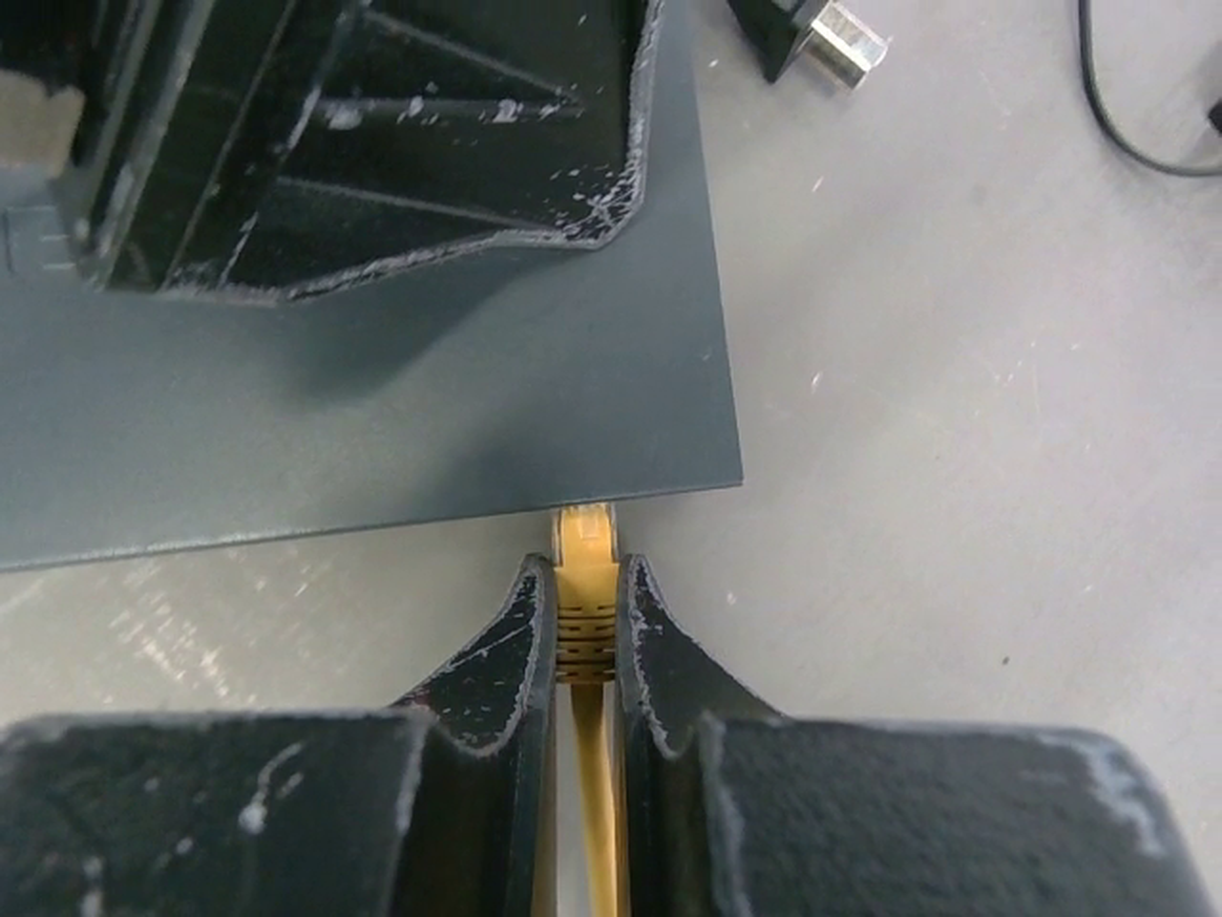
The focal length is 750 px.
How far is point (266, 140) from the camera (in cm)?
6.2
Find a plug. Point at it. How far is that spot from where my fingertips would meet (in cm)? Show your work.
Where the fingertips would meet: at (592, 566), depth ≈ 14.9 cm
Plug: at (837, 46), depth ≈ 16.1 cm
Ahead = object depth − fingertip depth = 16.1 − 14.9 = 1.2 cm
Right of the fingertips ≈ 5.3 cm
Down from the fingertips ≈ -11.1 cm
Straight-line distance = √(ahead² + right² + down²) = √(1.2² + 5.3² + (-11.1)²) = 12.4 cm
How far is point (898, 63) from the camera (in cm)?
18.4
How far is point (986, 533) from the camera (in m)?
0.178
